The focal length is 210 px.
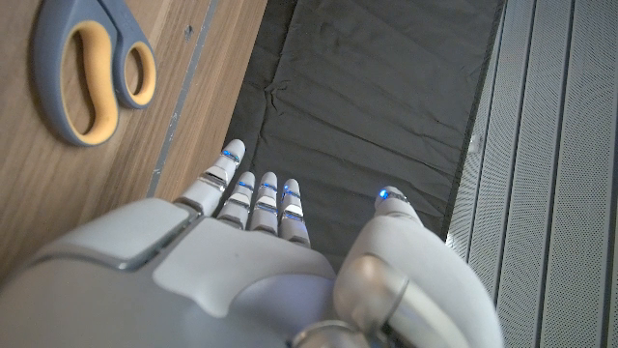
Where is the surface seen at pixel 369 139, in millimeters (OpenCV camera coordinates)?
(225, -127, 746)

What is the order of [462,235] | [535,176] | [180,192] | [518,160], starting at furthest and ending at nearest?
1. [462,235]
2. [518,160]
3. [535,176]
4. [180,192]

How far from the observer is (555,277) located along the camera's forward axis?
1014 mm

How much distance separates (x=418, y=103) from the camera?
0.80m

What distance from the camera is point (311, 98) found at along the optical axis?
0.69 metres

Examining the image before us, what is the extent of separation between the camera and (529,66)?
4.634 feet

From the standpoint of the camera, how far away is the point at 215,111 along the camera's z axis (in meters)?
0.39

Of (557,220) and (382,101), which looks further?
(557,220)

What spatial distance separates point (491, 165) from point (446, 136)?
0.97m

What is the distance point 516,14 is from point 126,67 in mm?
2454

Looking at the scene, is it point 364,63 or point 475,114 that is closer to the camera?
point 364,63

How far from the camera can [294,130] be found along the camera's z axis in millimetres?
661

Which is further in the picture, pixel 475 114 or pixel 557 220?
pixel 557 220

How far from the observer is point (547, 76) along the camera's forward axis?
129.9cm

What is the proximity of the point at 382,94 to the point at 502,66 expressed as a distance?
1.50 m

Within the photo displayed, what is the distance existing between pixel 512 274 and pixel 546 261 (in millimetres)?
163

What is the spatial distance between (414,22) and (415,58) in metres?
0.12

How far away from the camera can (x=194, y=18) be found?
0.771ft

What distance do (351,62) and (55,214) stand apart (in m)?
0.78

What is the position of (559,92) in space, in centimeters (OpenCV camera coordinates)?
(145.4, -45.8, 122.2)

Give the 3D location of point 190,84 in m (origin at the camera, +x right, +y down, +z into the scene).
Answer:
(-0.144, -0.110, 0.269)

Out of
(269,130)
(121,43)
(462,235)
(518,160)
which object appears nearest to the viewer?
(121,43)

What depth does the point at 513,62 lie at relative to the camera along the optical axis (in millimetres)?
1507
